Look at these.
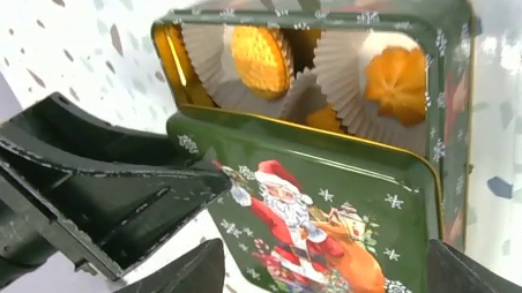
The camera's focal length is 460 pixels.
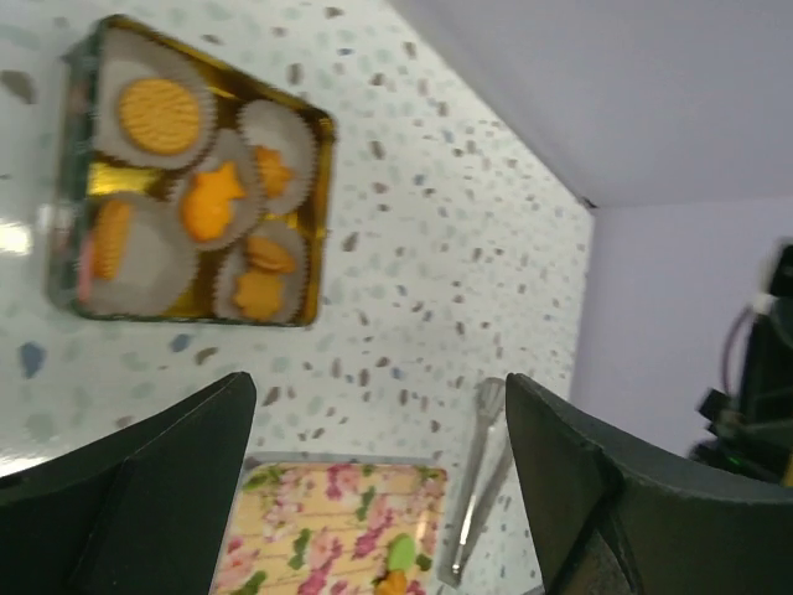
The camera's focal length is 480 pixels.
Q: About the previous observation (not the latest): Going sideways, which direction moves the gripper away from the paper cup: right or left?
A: Left
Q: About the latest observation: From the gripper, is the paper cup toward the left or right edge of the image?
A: Left
